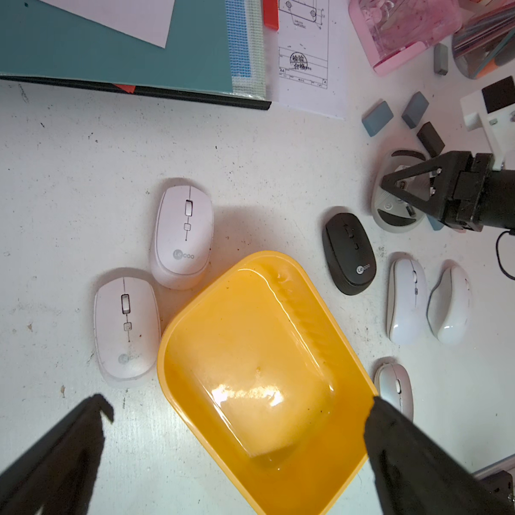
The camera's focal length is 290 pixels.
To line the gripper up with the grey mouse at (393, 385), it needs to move 9 in right.
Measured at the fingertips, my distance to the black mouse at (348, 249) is 12 in.
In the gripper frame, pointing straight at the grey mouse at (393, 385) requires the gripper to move down.
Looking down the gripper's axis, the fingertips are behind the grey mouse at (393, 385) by 8 in.
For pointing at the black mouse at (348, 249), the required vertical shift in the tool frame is down.
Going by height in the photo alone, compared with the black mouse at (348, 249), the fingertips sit lower.
